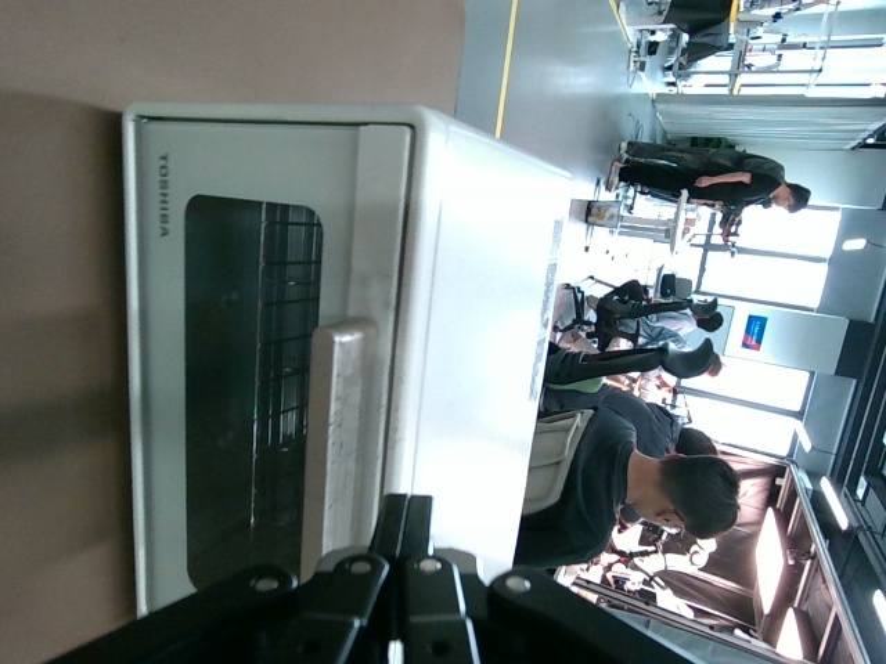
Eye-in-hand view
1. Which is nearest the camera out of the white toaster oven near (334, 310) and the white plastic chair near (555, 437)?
white toaster oven
